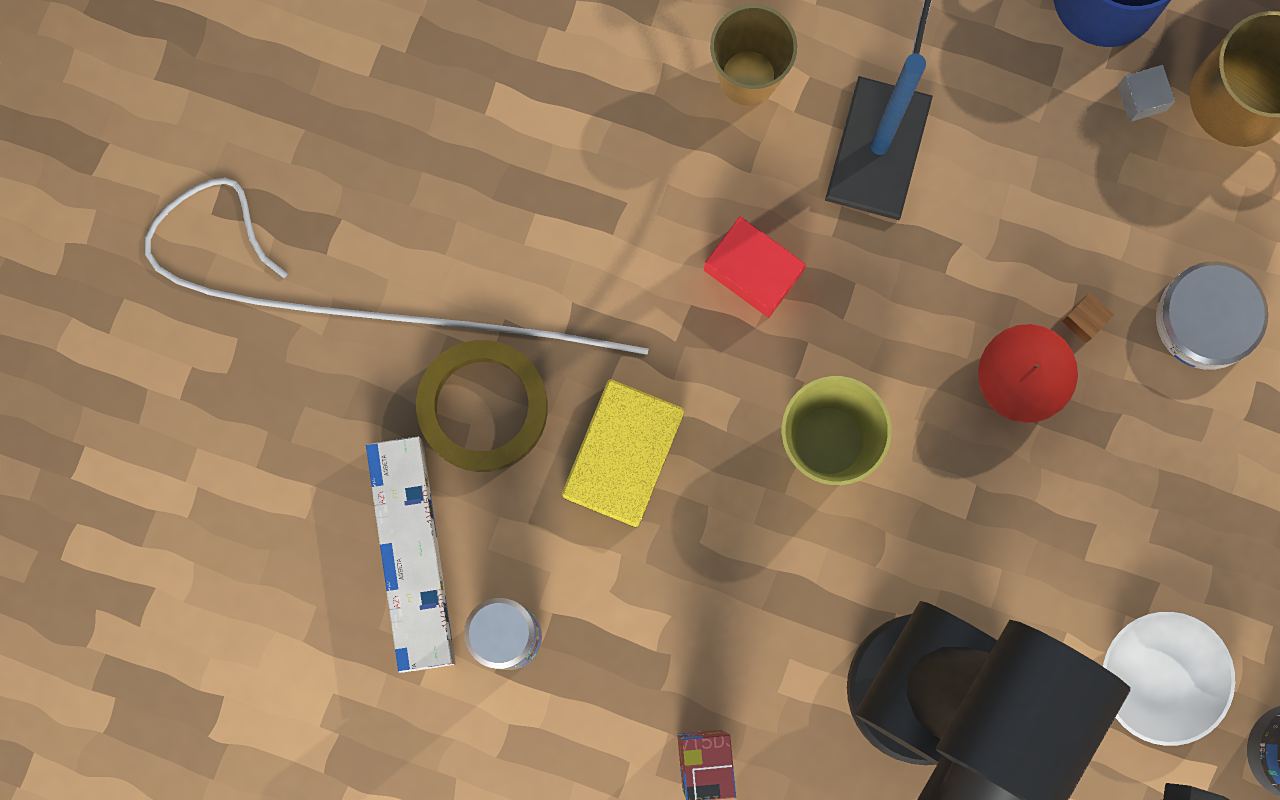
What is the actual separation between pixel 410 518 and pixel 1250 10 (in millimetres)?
814

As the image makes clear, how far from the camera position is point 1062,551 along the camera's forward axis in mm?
1875

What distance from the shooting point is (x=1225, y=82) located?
5.972 ft

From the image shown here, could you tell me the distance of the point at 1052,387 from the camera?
1822mm

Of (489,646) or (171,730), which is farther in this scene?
(171,730)

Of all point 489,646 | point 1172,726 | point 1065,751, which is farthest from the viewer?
point 1172,726

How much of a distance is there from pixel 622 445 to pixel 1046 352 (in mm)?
344

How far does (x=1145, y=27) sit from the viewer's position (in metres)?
1.892

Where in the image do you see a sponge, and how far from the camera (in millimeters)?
(623, 453), 1859 millimeters

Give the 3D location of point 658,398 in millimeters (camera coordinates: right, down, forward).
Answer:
(15, -1, 1866)

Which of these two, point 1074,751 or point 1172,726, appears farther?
point 1172,726

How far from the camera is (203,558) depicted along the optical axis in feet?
6.151

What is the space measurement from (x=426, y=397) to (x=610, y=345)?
6.14 inches

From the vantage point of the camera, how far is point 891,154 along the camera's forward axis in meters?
1.900

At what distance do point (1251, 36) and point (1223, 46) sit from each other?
3.01 inches

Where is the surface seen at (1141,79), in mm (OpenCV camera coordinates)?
(410, -262, 1890)

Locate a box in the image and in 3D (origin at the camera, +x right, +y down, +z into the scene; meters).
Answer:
(754, 267), at (0.092, -0.107, 1.864)

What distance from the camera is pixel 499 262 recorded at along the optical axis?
190.5 centimetres

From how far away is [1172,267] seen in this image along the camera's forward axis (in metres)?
1.903
